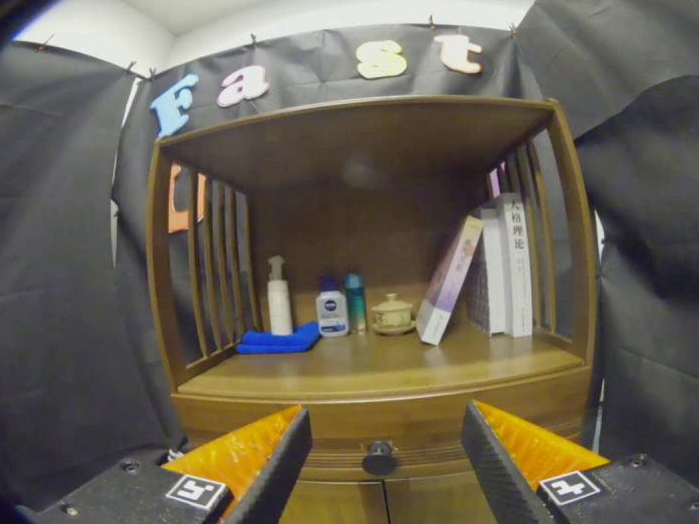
Input: Between the blue cloth at 279,341 and the countertop at 377,369, which is further from where the shot was taken?
Output: blue cloth
Input: What is the depth value of the spot at 301,95, in cm? Leave out the unit.
Output: 116.2
Input: How far into the scene is the closed drawer at 387,422, counting from the camera, in cm? Leave out the unit.
Output: 32.5
Input: What depth would a depth sensor at the camera report for the spot at 544,369, in cm? Leave out the unit.
Output: 31.7
Input: farther from camera: the spot at 451,218 or the spot at 213,420?
Output: spot at 451,218
Input: Camera distance of the spot at 619,212, in cm? Leave out the unit.
Output: 69.4
Input: How far is the spot at 501,155 from me, looking through this camera, in cm? Leave out the unit.
Output: 55.0
Input: From this vantage point, how far off is the spot at 252,298, in cm? Leave out the unit.
Output: 70.8
